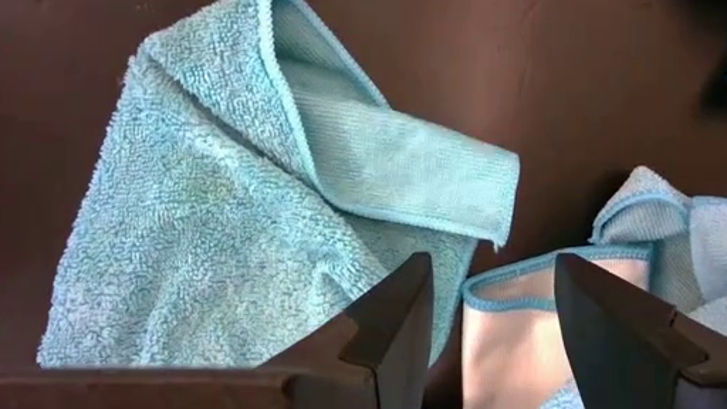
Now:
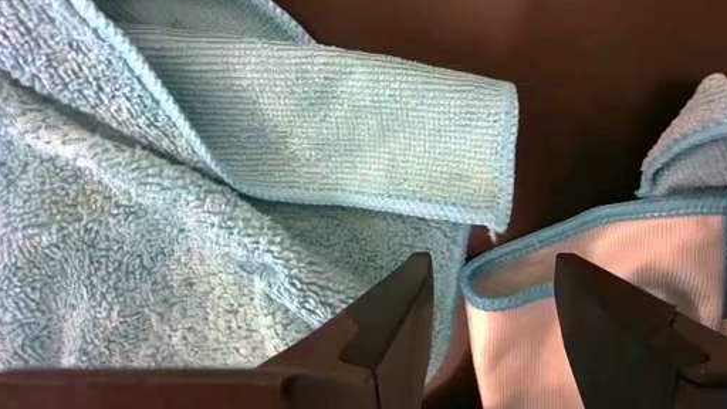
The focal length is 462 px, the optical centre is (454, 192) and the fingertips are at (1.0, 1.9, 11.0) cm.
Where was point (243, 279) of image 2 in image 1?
[304, 267]
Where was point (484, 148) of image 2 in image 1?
[495, 191]
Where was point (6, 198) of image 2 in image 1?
[162, 179]
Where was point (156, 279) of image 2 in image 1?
[240, 258]
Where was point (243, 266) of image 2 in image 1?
[311, 254]
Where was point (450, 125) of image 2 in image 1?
[475, 174]
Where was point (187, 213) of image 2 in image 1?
[288, 206]
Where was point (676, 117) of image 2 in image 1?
[616, 191]
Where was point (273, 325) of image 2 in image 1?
[322, 304]
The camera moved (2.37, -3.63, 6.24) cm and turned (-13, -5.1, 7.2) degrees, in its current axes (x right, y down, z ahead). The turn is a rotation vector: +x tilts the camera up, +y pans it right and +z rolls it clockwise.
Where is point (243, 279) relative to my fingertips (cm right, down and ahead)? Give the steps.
Same point in image 1: (304, 267)
Lens distortion: small
Without the rotation = (304, 267) rotated by (13, 5.1, -7.2) degrees = (354, 176)
Parallax in x = 354 - 243 = 111 px
Pixels from centre = 354 - 454 = -100 px
Depth = (focal length × move right - pixels from centre × move ahead) / parallax = (462 × 2.37 - (-100) × 6.24) / 111 = (1094.94 - (-624)) / 111 = 1718.94 / 111 = 15.5 cm
Right of the camera = (x - centre x) × depth / focal length = (243 - 454) × 15.5 / 462 = -7.1 cm
Down from the camera = (y - centre y) × depth / focal length = (279 - 192) × 15.5 / 462 = 2.9 cm
Offset = (right, down, depth) - fingertips = (-7.1, 2.9, 15.5) - (1.0, 1.9, 11.0) = (-8.1, 1.0, 4.5) cm
Between the fingers? no
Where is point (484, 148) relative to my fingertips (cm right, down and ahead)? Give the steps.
Same point in image 1: (495, 191)
Lens distortion: small
Without the rotation = (495, 191) rotated by (13, 5.1, -7.2) degrees = (531, 76)
Parallax in y = 76 - 148 = -72 px
Pixels from centre = 76 - 192 = -116 px
Depth = (focal length × move down - pixels from centre × move ahead) / parallax = (462 × (-3.63) - (-116) × 6.24) / (-72) = (-1677.06 - (-723.84)) / (-72) = -953.22 / (-72) = 13.2 cm
Right of the camera = (x - centre x) × depth / focal length = (484 - 454) × 13.2 / 462 = 0.9 cm
Down from the camera = (y - centre y) × depth / focal length = (148 - 192) × 13.2 / 462 = -1.3 cm
Offset = (right, down, depth) - fingertips = (0.9, -1.3, 13.2) - (1.0, 1.9, 11.0) = (-0.1, -3.2, 2.2) cm
Between the fingers? no
